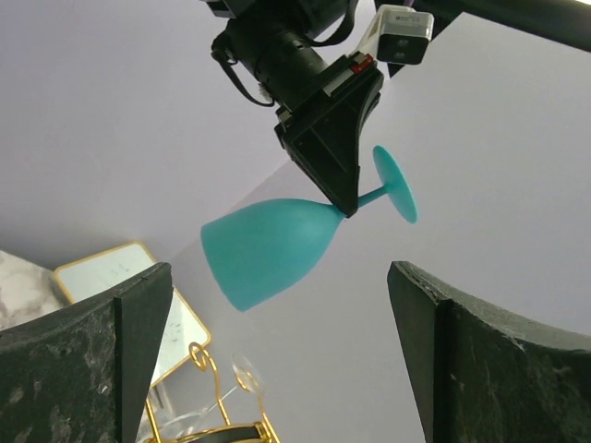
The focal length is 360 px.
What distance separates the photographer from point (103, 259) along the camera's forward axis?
2.571ft

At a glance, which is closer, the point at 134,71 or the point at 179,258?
the point at 134,71

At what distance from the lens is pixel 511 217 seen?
2.298 feet

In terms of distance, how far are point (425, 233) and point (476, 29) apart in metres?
0.588

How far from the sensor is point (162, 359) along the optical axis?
73.5 cm

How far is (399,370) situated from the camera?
2.170ft

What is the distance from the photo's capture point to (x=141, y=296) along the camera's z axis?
0.117 metres

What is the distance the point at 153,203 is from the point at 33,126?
11.03 inches

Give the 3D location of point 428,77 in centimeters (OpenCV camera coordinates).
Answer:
(33.8, -37.5, 92.6)

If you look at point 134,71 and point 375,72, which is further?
point 134,71

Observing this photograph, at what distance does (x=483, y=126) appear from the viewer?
0.806 meters

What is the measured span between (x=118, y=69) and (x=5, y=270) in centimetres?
40.6

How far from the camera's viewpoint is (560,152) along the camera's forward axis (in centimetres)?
71.7

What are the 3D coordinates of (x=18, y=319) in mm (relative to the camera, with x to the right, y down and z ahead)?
(-453, 157, 582)

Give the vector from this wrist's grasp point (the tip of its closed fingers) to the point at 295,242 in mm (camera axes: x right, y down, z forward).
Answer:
(5, -3, 136)

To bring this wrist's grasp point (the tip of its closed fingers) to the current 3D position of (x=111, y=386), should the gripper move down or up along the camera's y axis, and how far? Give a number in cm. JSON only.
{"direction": "down", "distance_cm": 2.6}

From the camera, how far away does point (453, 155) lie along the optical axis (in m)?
0.804

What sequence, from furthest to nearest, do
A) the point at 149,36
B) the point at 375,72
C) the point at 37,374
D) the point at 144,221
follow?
the point at 144,221 > the point at 149,36 > the point at 375,72 > the point at 37,374

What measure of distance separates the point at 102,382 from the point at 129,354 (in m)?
0.015

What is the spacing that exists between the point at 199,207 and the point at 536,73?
0.850 metres

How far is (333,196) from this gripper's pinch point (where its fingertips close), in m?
0.165

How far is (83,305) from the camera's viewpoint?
99 mm

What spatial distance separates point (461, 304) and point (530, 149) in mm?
801

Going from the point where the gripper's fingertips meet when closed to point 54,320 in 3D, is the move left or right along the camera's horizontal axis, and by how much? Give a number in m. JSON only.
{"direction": "left", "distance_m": 0.053}

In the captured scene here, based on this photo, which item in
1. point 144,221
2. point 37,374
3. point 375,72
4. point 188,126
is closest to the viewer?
point 37,374

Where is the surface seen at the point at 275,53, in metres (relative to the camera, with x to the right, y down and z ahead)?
(-0.019, -0.145, 0.311)

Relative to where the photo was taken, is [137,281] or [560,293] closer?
[137,281]
